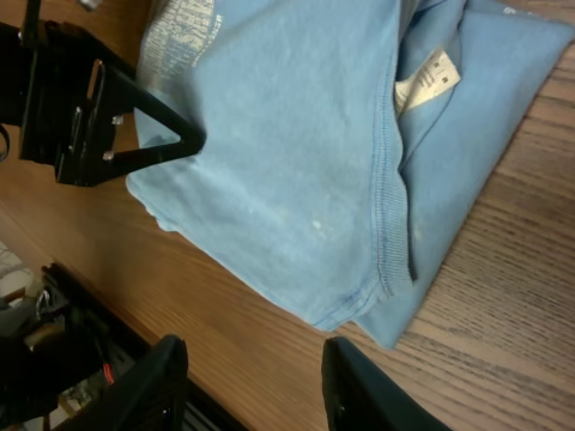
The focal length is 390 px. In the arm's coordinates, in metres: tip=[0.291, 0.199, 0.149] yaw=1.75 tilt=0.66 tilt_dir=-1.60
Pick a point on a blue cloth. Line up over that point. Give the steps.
Blue cloth: pixel (321, 196)
Spot straight below the gripper: (418, 217)
Gap right in the image ≈ -0.053 m
Gap up in the image ≈ 0.004 m
Image right, in the arm's axes = (cos(yaw), sin(yaw)) = (cos(1.75), sin(1.75)) = (-0.178, 0.984)
Image up, in the arm's axes = (-sin(yaw), cos(yaw)) = (-0.984, -0.178)
Move = gap right * image right + gap up * image up = -0.053 * (-0.178, 0.984) + 0.004 * (-0.984, -0.178) = (0.005, -0.053) m
Goal = tip + move = (0.291, 0.199) + (0.005, -0.053) = (0.296, 0.146) m
Distance to move = sqrt(0.005^2 + (-0.053)^2) = 0.053 m
Lined up to begin with (within 0.02 m)? 0.053 >= 0.02, so no
